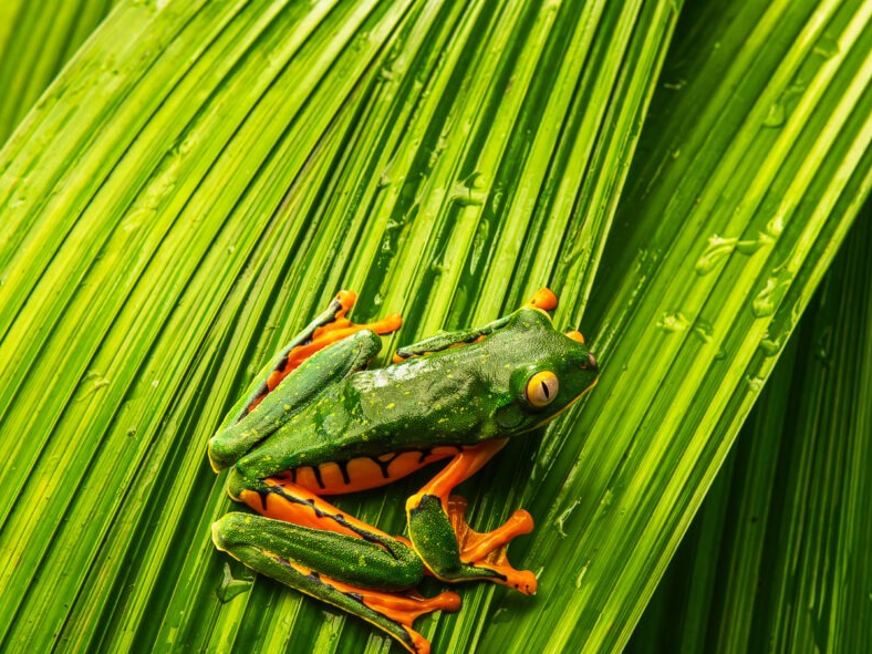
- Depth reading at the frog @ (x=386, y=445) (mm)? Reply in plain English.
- About 144 mm from the camera.
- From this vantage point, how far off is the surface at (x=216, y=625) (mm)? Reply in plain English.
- 136 mm, roughly.
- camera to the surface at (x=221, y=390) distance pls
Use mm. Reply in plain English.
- 148 mm or so.
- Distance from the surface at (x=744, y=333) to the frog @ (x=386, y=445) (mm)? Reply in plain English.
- Estimated: 48 mm.
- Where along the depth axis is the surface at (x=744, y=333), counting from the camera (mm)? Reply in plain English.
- Depth: 146 mm.
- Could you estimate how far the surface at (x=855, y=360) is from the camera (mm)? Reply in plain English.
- About 159 mm from the camera.
